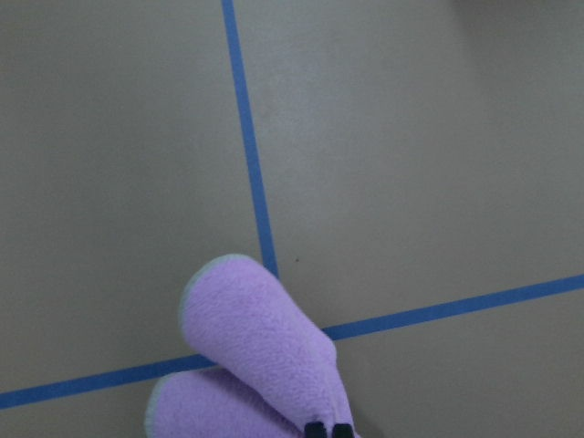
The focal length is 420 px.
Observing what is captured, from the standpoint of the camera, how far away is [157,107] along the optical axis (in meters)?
0.344

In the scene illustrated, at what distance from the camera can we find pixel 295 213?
1.063 ft

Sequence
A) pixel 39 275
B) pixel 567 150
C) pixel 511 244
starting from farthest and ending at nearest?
pixel 567 150 → pixel 511 244 → pixel 39 275

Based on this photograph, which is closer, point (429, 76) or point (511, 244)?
point (511, 244)

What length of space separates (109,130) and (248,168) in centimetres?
11.6

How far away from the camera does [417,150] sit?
0.345 metres

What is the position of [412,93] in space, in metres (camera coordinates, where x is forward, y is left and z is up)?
(0.360, -0.102, 0.106)

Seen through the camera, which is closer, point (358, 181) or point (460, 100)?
point (358, 181)

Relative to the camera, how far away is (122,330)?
29.4 centimetres

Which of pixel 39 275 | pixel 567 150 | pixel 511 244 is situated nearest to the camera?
pixel 39 275

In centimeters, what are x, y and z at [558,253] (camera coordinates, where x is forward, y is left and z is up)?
(32.6, -20.6, -2.8)

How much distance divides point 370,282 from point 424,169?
4.12 inches

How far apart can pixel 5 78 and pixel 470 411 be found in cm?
44.0

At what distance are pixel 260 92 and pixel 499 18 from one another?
23.4 centimetres

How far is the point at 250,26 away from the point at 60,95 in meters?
0.169

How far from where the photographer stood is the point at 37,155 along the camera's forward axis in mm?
328

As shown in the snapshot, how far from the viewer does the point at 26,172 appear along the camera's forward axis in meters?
0.323

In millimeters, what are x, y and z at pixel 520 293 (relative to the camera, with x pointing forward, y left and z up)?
(316, -170, -57)

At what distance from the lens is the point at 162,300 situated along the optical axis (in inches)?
11.87

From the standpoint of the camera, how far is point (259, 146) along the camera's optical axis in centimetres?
33.9

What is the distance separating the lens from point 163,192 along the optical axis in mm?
324

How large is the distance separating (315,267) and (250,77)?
171 millimetres

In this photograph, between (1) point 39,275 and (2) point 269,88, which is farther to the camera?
(2) point 269,88
